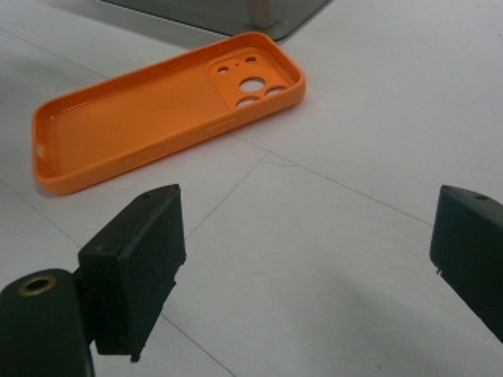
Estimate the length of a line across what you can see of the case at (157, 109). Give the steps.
Physical size: about 15.5 cm
Endpoints: (31, 158), (290, 59)
Size in the image = sqrt((290 - 31)^2 + (158 - 59)^2) = 277 px
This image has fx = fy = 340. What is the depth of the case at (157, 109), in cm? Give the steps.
Depth = focal length * physical size / size in the image = 340 * 15.5 / 277 = 19.0 cm
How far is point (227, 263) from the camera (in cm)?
14.2
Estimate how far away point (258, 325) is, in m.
0.125
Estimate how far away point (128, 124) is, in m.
0.198
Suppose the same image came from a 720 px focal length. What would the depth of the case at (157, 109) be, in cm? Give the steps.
Depth = focal length * physical size / size in the image = 720 * 15.5 / 277 = 40.3 cm
